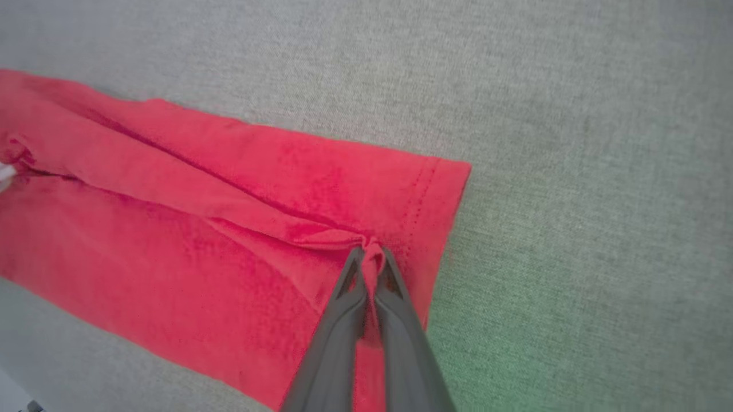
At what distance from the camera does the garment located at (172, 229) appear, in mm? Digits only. 146
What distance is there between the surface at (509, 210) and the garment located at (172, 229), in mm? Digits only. 166
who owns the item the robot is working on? Can't tell who owns it from a photo.
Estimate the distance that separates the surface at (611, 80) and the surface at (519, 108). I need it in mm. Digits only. 44
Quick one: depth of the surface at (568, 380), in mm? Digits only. 108
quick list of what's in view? red cloth, grey gripper fingers, grey fabric-like surface
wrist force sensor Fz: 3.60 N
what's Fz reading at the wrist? 3.60 N
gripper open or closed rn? closed, pinching a fold
